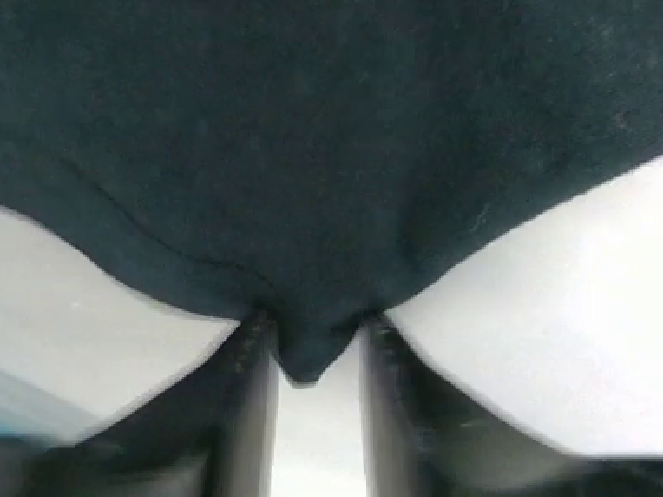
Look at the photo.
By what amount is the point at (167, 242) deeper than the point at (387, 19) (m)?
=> ~0.043 m
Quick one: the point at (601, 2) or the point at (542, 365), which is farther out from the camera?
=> the point at (542, 365)
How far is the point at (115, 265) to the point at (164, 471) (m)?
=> ~0.090 m
